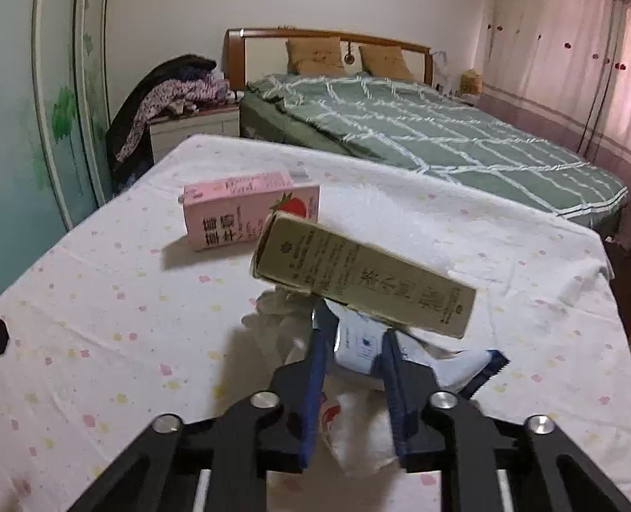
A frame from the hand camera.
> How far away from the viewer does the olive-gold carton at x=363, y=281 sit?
about 0.5 feet
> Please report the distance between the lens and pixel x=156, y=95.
about 5.3 feet
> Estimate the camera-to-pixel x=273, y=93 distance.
about 5.9 feet
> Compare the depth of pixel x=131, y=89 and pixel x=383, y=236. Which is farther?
pixel x=131, y=89
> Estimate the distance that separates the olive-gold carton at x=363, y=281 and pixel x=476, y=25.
about 12.6 feet
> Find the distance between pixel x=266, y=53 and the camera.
about 6.5 feet
